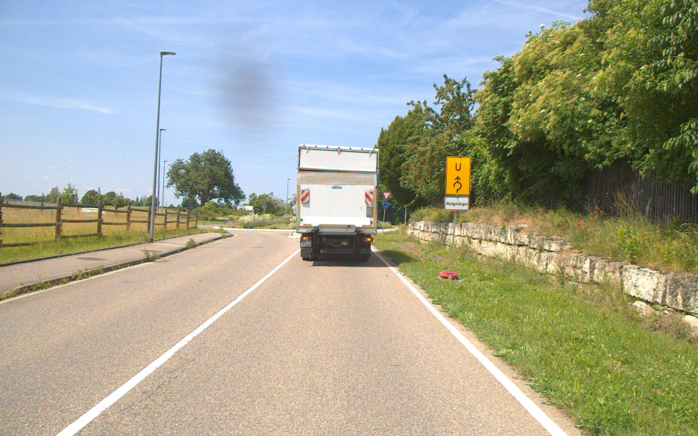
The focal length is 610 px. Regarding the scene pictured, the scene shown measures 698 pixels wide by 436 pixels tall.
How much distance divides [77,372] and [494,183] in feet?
68.2

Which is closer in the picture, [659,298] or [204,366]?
[204,366]

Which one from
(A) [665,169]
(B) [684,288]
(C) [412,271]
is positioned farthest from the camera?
(C) [412,271]

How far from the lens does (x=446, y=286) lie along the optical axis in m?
13.1

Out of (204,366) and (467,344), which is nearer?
(204,366)

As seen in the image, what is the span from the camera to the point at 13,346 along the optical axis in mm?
7127

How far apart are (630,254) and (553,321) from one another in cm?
278

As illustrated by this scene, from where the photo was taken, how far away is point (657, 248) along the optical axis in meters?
10.5

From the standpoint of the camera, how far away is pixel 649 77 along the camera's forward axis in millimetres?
9546

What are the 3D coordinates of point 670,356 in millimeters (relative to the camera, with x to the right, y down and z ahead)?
(3772, 1546, 7076)

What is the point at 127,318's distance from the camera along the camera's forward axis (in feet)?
29.8

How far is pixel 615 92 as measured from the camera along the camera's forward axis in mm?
10325

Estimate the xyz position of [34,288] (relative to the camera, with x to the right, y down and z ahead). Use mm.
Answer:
(-5927, 1264, 11536)

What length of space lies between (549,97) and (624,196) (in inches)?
127

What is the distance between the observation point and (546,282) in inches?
553

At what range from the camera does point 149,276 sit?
14990 millimetres

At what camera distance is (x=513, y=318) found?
922 cm

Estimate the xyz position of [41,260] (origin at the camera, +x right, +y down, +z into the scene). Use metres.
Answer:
(-7.88, 1.03, 15.73)

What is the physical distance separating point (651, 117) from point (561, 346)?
17.0 feet

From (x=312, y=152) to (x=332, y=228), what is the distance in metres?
2.30

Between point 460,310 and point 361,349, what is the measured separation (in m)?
2.88

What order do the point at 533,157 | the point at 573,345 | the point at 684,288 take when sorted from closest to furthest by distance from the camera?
1. the point at 573,345
2. the point at 684,288
3. the point at 533,157

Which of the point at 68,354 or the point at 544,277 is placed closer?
the point at 68,354
